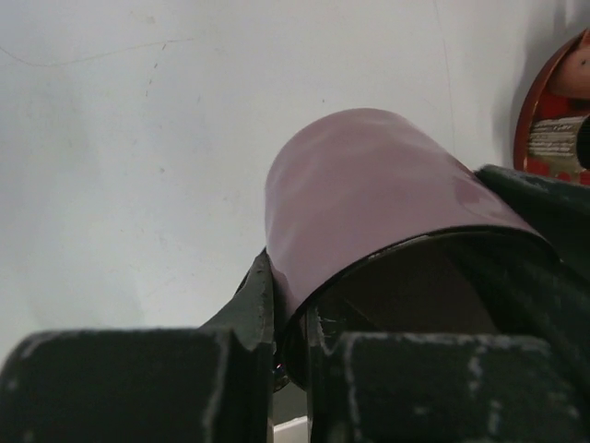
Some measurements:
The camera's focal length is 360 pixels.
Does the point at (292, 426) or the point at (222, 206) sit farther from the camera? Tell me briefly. The point at (292, 426), it's more distant.
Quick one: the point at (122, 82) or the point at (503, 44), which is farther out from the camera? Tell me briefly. That's the point at (503, 44).
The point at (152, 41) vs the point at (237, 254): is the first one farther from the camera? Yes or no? No
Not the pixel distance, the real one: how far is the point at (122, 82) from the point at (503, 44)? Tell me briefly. It comes to 428mm.
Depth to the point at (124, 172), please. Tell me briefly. 348mm from the camera.
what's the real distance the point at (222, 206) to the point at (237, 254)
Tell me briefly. Just about 56mm.
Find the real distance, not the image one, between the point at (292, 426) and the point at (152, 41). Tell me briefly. Approximately 469mm.
